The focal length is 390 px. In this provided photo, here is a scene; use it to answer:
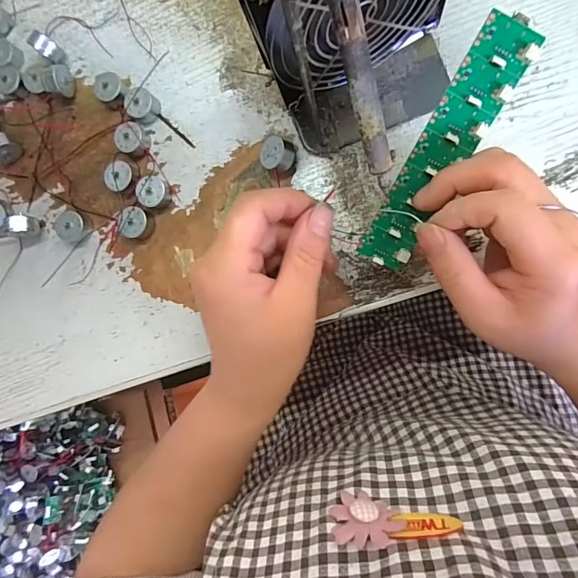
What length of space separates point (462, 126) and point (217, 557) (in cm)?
26.2

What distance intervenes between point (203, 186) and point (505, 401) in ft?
1.122

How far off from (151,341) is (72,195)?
13.6cm

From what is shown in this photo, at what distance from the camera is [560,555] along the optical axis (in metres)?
0.178

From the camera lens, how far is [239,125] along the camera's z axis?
0.301 m

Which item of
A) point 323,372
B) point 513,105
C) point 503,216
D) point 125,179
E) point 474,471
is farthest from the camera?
point 323,372

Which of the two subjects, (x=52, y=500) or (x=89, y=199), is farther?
(x=52, y=500)

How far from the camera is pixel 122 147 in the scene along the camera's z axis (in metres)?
0.304

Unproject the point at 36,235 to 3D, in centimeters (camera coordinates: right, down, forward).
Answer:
(-20.5, -4.4, 32.5)

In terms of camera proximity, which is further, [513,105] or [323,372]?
[323,372]

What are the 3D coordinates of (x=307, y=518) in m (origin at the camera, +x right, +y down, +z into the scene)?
(0.010, 0.124, 0.216)

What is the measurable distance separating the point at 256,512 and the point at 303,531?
0.033 metres

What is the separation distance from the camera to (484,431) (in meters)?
0.248

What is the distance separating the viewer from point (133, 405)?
49.8 centimetres

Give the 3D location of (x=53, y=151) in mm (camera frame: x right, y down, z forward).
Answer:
(-192, -113, 324)

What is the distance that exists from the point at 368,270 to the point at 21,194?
0.961 ft

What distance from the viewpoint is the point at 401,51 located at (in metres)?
0.277

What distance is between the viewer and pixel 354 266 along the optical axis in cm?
28.1

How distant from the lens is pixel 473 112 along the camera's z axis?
203mm

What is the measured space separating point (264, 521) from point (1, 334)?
259mm

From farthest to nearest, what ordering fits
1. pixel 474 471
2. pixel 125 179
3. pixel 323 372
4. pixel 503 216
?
1. pixel 323 372
2. pixel 125 179
3. pixel 474 471
4. pixel 503 216

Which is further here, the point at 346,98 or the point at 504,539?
the point at 346,98

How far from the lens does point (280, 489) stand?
0.792ft
